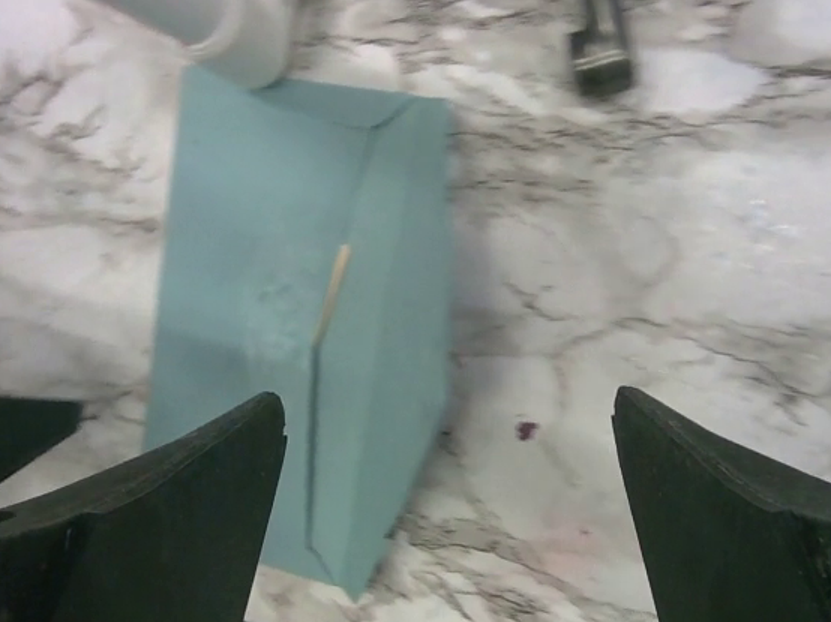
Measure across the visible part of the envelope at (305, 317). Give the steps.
True size ~ 22.1 cm
Opposite edges: (281, 569), (328, 85)
Size in the image = sqrt((328 - 281)**2 + (569 - 85)**2) = 486 px
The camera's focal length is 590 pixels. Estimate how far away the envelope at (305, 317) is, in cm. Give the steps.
Distance = focal length * true size / size in the image = 590 * 22.1 / 486 = 26.8 cm
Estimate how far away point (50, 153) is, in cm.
27.8
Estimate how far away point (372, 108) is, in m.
0.246
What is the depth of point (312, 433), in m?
0.267
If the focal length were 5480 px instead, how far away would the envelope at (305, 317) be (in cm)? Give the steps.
Distance = focal length * true size / size in the image = 5480 * 22.1 / 486 = 249.2 cm
